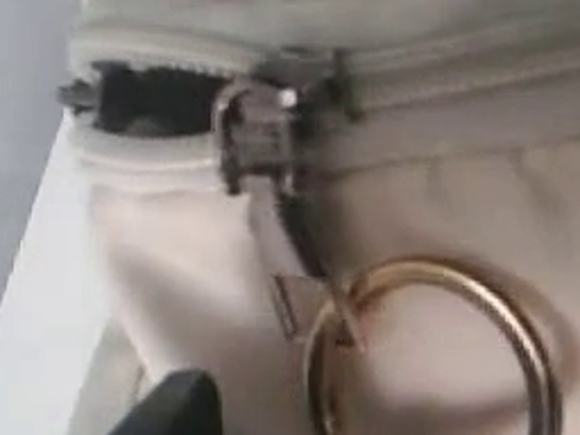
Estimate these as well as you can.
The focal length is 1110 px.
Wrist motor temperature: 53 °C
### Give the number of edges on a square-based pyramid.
Eight edges

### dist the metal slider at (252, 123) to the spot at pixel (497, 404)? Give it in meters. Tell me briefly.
Somewhere around 0.040 metres.

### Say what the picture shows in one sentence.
A close-up of a zipper on a beige fabric item, with a gold-coloured ring attached to its pull.

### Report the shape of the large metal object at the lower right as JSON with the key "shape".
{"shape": "ring"}

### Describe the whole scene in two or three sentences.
A beige fabric item with a zipper along its upper part fills most of the view, and a gold-coloured ring hangs from the metal zipper pull. A dark gap shows in the zipper to the left of the slider. A dark rounded tip pokes in at the bottom left, and a pale surface and a grey area are visible along the left side.

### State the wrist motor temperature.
53 °C

